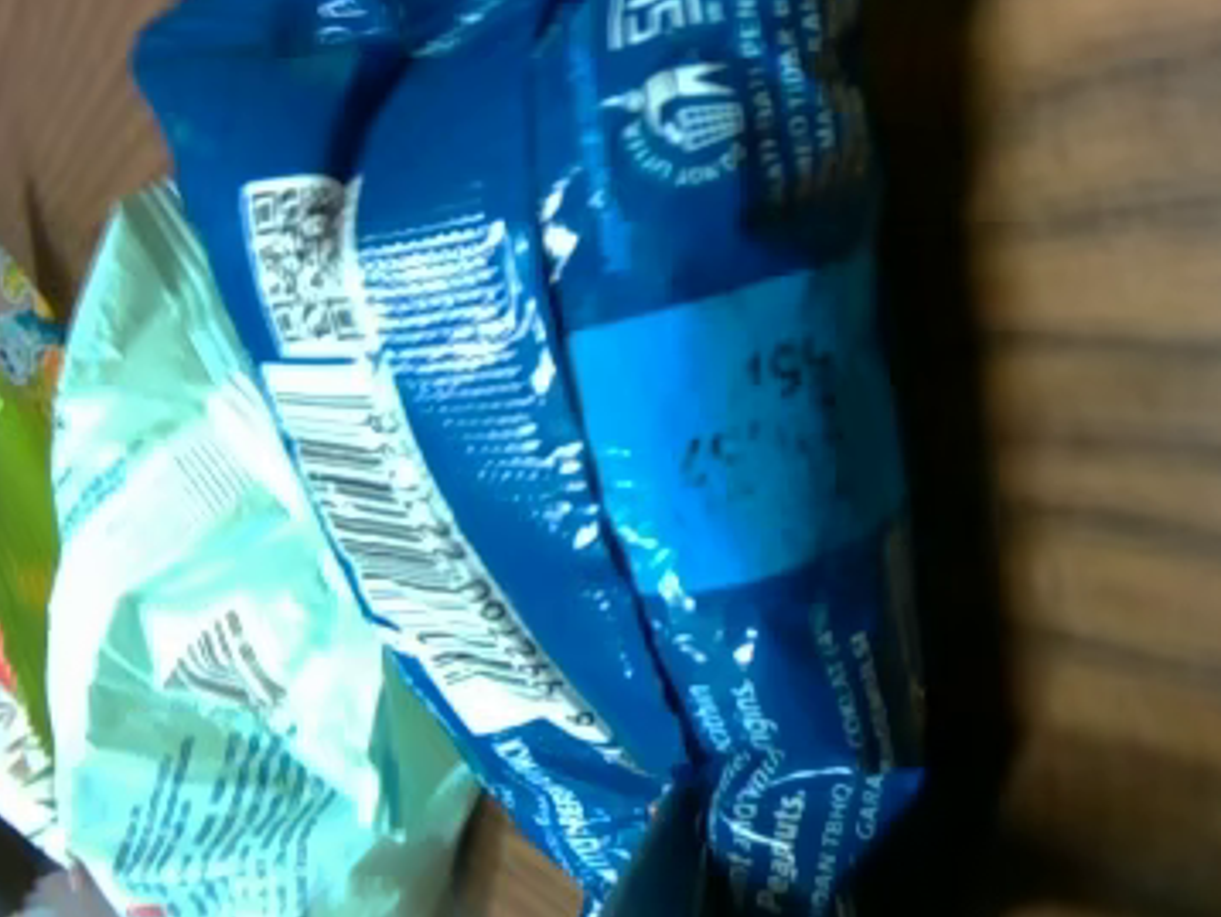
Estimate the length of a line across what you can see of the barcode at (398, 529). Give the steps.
Actual size ≈ 3.4 cm
Edges: (295, 366), (521, 724)
Size in pixels = √((521 - 295)² + (724 - 366)²) = 423 px
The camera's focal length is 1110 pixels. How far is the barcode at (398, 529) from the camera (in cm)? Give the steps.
Distance = focal length · actual size / size in pixels = 1110 · 3.4 / 423 = 8.9 cm
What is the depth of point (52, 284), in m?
0.305
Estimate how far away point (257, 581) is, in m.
0.120
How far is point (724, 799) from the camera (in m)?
0.079
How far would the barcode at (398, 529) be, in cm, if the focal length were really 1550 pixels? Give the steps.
Distance = focal length · actual size / size in pixels = 1550 · 3.4 / 423 = 12.5 cm
